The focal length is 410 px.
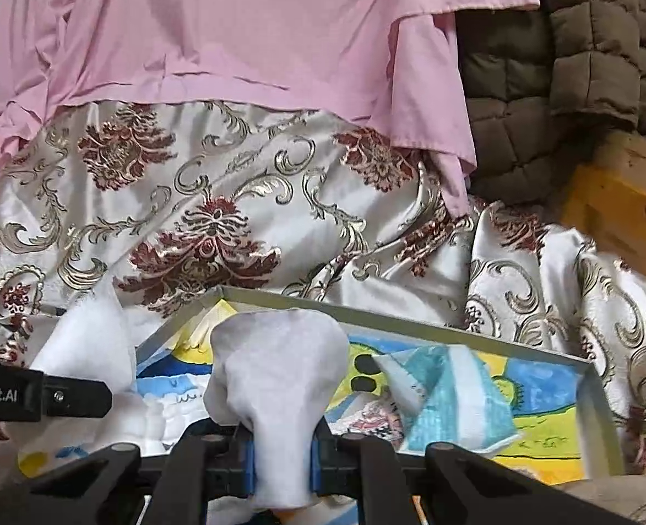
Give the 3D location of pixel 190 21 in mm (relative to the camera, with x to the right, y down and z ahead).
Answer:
(-255, -513, 713)

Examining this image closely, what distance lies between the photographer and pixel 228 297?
1.240 ft

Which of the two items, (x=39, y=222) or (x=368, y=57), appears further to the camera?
(x=368, y=57)

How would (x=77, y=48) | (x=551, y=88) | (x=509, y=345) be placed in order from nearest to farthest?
(x=509, y=345)
(x=551, y=88)
(x=77, y=48)

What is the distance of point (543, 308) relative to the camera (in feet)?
1.21

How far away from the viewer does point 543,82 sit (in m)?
0.53

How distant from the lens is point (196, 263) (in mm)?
402

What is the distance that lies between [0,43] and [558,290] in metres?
1.23

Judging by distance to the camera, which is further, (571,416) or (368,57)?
(368,57)

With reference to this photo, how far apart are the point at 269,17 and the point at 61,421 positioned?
861mm

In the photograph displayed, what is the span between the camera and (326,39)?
2.630ft

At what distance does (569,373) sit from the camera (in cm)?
28.5

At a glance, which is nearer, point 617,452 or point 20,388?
point 20,388

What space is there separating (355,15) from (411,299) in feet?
2.30

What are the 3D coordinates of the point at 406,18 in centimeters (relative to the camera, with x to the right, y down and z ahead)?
(14.2, -40.0, 57.0)

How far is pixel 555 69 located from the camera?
463mm

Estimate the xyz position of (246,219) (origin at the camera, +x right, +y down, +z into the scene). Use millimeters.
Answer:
(-84, -48, 445)

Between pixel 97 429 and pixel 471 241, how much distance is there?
19.64 inches

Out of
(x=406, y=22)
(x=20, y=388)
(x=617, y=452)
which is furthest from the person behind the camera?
(x=406, y=22)

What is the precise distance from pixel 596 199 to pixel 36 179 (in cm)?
77.1

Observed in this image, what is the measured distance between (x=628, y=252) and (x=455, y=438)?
1.369 feet

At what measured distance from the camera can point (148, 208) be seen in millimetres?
458

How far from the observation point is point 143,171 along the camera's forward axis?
19.35 inches
